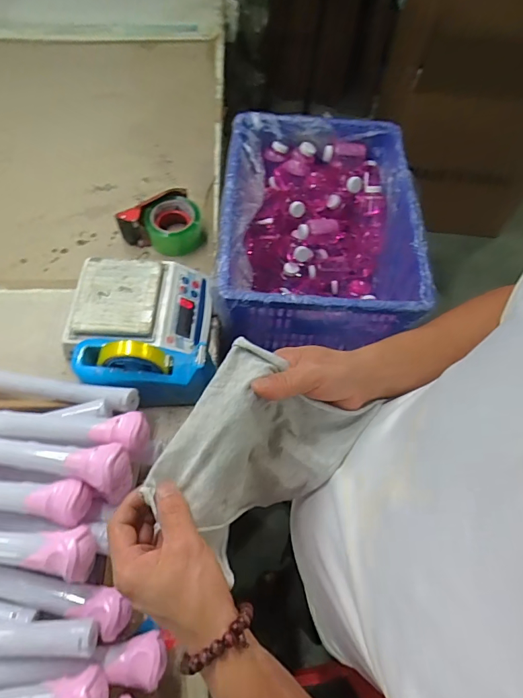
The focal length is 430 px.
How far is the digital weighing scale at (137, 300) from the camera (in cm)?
72.8
